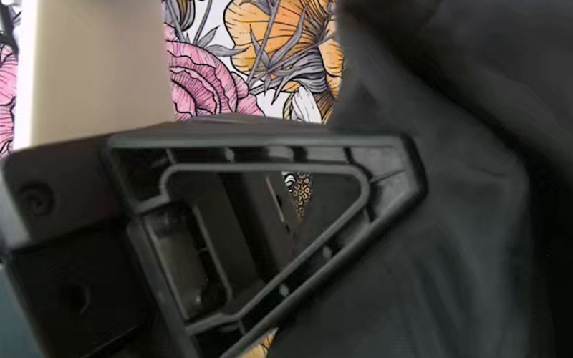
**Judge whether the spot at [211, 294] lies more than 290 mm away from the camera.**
no

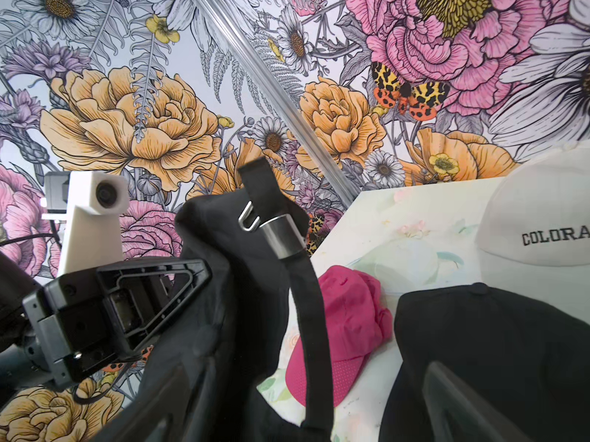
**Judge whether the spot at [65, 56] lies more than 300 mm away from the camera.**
yes

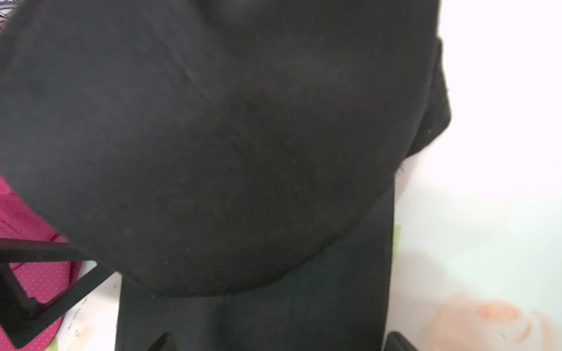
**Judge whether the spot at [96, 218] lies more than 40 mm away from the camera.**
yes

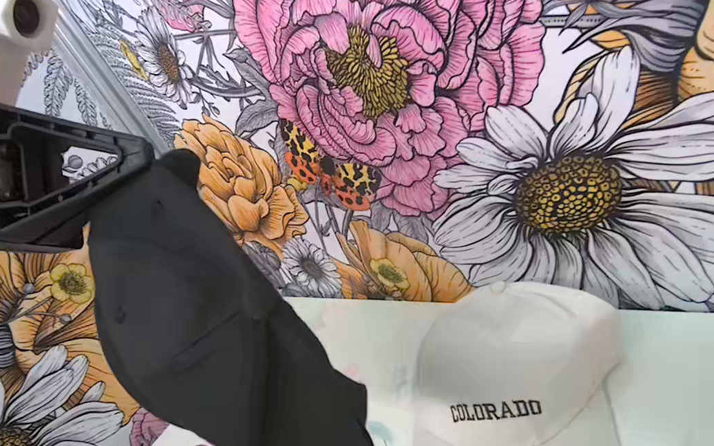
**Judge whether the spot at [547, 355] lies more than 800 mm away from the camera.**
no

